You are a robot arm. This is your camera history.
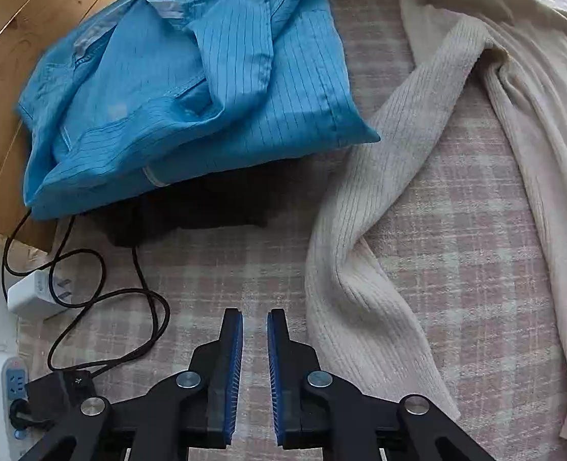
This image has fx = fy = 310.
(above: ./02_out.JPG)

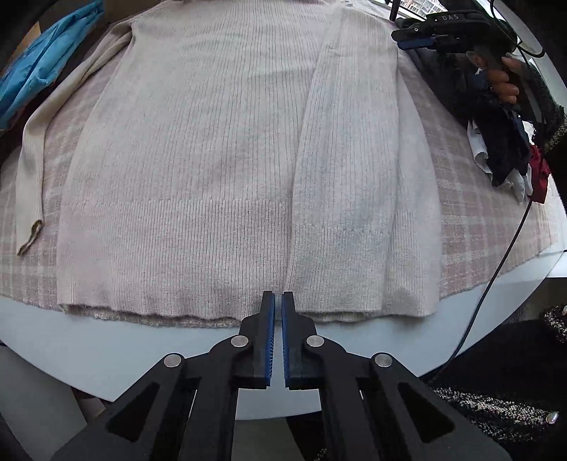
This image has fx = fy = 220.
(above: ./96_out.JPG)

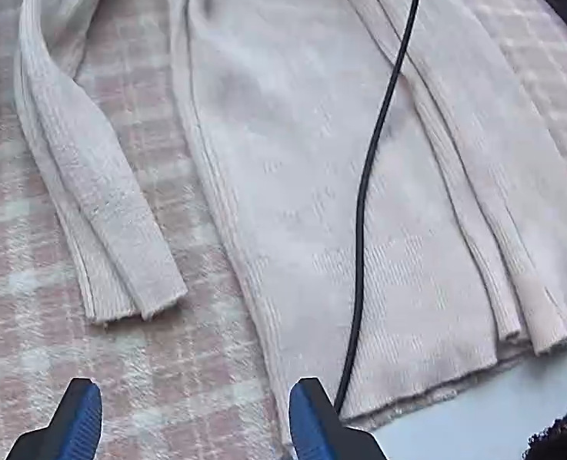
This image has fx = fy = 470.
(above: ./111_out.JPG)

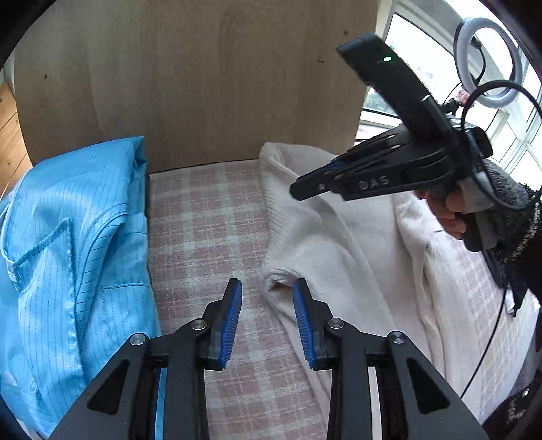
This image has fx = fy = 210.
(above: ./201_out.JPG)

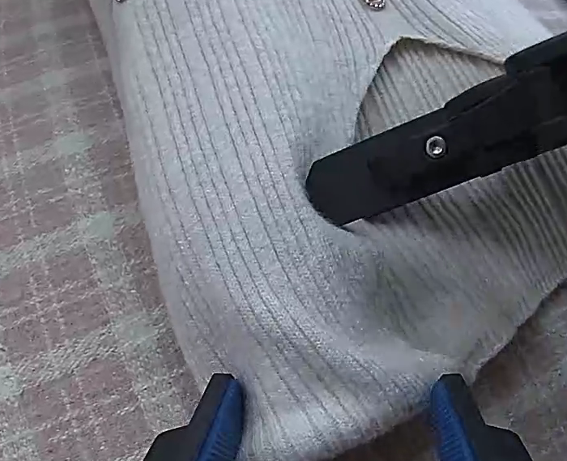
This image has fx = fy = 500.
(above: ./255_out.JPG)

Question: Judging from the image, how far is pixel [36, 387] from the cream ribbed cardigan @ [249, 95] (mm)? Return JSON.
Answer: {"value_mm": 106}

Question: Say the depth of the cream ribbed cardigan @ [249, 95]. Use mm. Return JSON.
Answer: {"value_mm": 140}

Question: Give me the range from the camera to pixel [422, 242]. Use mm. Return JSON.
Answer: {"value_mm": 142}

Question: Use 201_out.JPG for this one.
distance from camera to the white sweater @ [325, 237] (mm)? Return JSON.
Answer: {"value_mm": 205}

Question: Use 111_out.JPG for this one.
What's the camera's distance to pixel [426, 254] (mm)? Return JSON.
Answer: {"value_mm": 247}

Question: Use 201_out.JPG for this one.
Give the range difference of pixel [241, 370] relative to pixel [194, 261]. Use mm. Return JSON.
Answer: {"value_mm": -46}

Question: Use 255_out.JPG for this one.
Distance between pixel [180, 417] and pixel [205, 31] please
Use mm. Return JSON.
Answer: {"value_mm": 116}

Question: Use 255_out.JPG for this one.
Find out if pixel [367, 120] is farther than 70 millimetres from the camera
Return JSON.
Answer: {"value": true}

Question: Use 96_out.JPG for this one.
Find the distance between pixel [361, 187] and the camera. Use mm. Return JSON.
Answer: {"value_mm": 164}

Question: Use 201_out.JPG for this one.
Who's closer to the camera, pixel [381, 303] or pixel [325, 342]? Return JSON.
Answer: {"value": "pixel [325, 342]"}

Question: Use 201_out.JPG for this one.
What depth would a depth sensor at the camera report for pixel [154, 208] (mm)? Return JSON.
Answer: {"value_mm": 226}

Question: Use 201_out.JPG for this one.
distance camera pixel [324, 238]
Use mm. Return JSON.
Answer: {"value_mm": 204}

